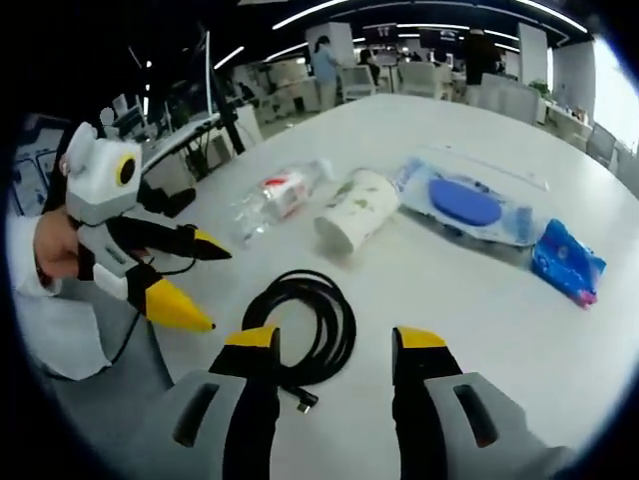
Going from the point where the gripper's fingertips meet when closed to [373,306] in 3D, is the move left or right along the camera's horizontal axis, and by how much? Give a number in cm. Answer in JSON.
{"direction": "right", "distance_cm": 2.9}

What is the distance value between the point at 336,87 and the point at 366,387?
3645 mm

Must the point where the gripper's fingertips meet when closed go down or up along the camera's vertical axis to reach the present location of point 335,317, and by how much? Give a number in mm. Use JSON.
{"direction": "down", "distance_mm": 19}

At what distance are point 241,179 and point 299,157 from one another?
139mm

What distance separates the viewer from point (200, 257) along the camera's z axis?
19.3cm

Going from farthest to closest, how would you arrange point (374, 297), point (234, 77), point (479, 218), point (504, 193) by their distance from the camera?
point (234, 77) → point (504, 193) → point (479, 218) → point (374, 297)

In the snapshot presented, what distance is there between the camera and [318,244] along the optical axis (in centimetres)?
25.2

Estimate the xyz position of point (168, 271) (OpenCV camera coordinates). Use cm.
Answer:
(-26.7, 6.2, 26.8)

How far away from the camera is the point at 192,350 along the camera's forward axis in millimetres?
171

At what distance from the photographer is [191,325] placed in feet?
0.337

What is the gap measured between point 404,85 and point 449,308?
2.952 m

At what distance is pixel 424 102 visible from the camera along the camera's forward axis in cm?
69.2

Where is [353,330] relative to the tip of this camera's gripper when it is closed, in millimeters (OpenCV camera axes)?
(8, 26, 37)

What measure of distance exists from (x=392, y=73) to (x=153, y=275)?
3.504 metres

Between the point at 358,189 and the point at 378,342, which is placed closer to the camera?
the point at 378,342

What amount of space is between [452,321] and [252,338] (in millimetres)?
163

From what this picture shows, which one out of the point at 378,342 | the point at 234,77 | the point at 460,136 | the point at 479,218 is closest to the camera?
the point at 378,342

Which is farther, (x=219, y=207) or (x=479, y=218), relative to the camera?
(x=219, y=207)

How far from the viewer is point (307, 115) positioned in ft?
12.008

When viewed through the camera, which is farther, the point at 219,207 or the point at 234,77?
the point at 234,77

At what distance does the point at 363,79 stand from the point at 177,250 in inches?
116.98

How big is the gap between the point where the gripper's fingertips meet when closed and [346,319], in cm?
4.7

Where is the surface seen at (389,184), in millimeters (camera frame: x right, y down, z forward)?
(65, -54, 220)

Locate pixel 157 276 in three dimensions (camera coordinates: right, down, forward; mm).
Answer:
(-113, 28, 102)

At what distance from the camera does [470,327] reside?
0.472 feet

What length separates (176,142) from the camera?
368mm

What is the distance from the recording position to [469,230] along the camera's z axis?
204 mm
